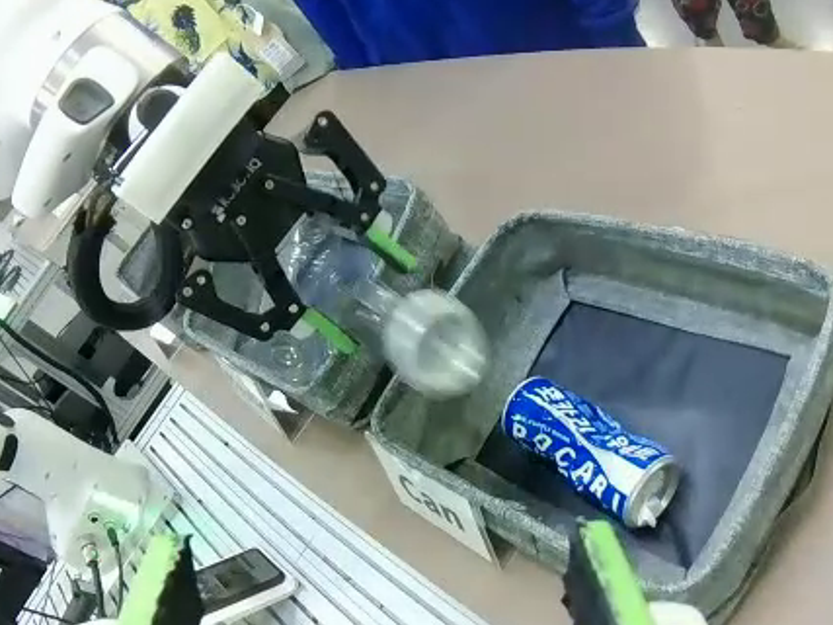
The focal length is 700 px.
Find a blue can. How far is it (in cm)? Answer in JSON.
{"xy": [627, 473], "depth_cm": 40.5}
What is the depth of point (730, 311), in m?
0.462
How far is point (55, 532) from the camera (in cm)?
99.6
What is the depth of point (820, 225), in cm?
45.7
